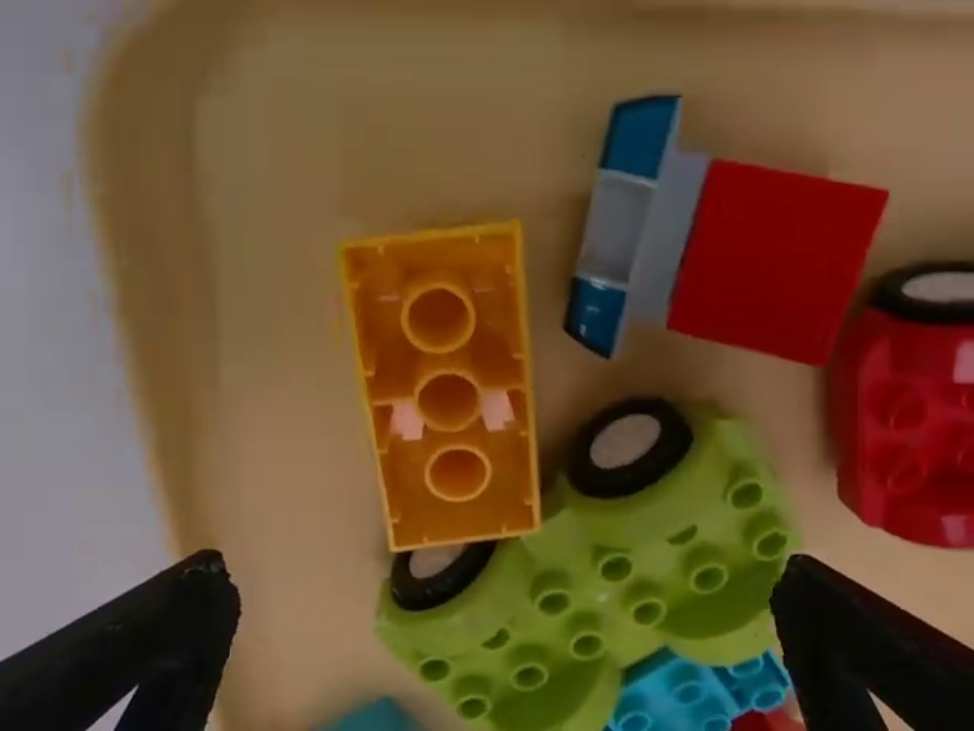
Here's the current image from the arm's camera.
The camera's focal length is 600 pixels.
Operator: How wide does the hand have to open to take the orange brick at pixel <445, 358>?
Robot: Somewhere near 3.3 centimeters.
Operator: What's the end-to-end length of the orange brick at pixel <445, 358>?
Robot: It's 6.5 centimeters long.
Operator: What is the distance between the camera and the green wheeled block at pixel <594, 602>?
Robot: Its depth is about 14.0 centimeters.
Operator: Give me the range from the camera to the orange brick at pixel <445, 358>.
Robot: Roughly 11.6 centimeters.
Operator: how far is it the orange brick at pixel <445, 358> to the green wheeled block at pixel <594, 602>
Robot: Looks like 7.0 centimeters.
